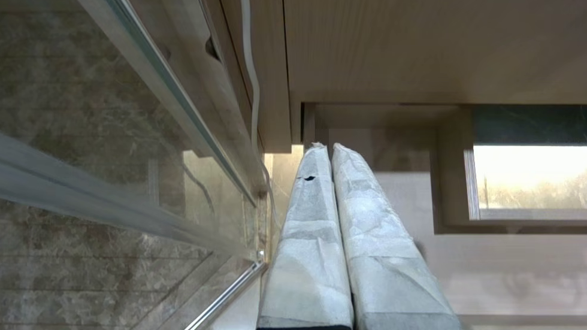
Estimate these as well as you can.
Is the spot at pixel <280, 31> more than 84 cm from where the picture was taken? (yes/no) no
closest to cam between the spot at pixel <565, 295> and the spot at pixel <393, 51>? spot at pixel <393, 51>
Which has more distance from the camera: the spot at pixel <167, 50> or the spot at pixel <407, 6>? spot at pixel <407, 6>
